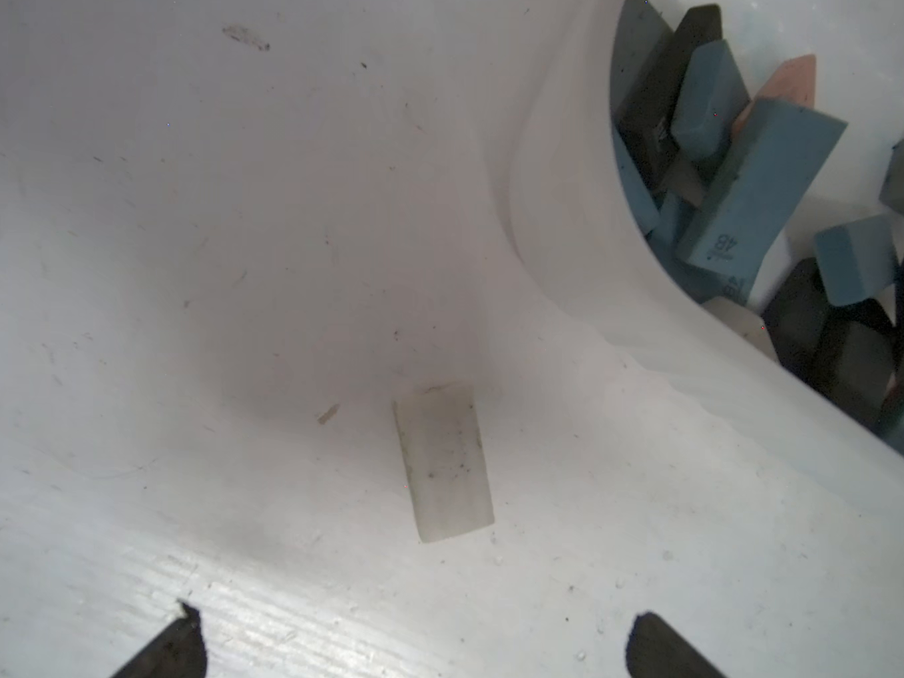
**Question:** In the picture, is moving to the dark eraser at [646, 114] from the centre a move away from or towards the right edge?
A: away from
B: towards
**Answer:** B

**Question:** Numbering them 1 and 2 from the right in this photo, which gets number 1, the blue eraser at [854, 247] or the teal eraser at [712, 94]?
A: the teal eraser
B: the blue eraser
**Answer:** B

**Question:** Going sideways from the right border of the picture to the teal eraser at [712, 94], would the path cross the blue eraser at [854, 247]'s horizontal position?
A: no
B: yes
**Answer:** B

**Question:** Measuring the dark eraser at [646, 114]'s sideways offset from the gripper along the camera's right-to-left axis, is it negative or positive?
A: negative
B: positive
**Answer:** A

